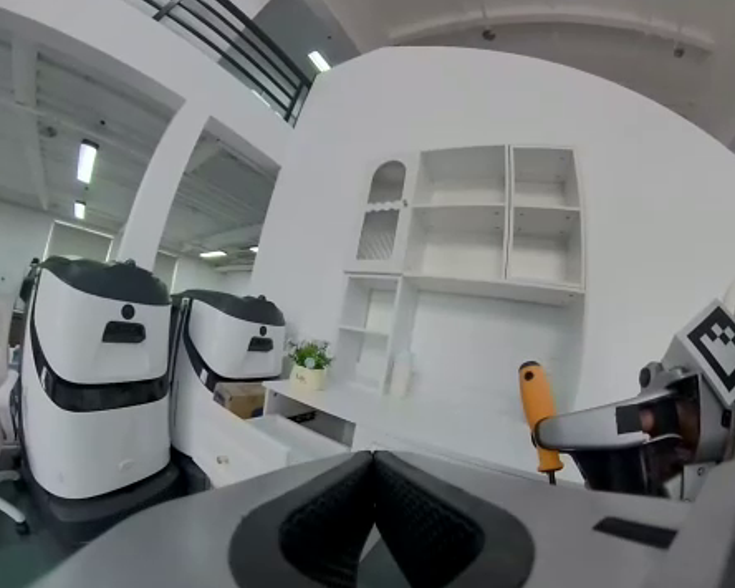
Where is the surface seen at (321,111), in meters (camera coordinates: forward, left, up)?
(2.070, 0.413, 1.675)

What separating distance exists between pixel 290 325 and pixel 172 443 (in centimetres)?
97.5

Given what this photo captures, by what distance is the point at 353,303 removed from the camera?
48.02 inches

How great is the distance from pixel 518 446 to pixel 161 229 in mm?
2082

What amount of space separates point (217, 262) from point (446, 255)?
540.9 cm

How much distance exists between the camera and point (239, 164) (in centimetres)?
240.7

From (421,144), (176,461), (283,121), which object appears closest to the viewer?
(176,461)

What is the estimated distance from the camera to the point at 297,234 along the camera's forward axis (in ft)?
5.835

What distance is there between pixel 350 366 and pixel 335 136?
68.49 inches

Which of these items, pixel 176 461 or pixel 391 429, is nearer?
pixel 391 429

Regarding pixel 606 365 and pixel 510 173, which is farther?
pixel 510 173

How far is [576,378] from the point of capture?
0.673 m

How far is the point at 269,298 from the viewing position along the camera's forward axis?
1779 millimetres

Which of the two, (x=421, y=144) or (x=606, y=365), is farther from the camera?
(x=421, y=144)

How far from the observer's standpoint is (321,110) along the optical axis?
2079 mm

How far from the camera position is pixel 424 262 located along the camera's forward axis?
126.5cm

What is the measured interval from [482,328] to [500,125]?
1.150 metres

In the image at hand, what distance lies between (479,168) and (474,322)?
30.37 inches

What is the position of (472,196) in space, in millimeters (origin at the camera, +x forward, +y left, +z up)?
(1223, -537, 519)

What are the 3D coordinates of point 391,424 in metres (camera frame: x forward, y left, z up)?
(0.609, -0.064, -0.350)

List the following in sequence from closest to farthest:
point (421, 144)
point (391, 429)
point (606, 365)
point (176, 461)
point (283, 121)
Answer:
point (391, 429), point (606, 365), point (176, 461), point (421, 144), point (283, 121)

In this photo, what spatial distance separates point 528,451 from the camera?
1.667 feet

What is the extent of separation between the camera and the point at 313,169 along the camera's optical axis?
1871mm
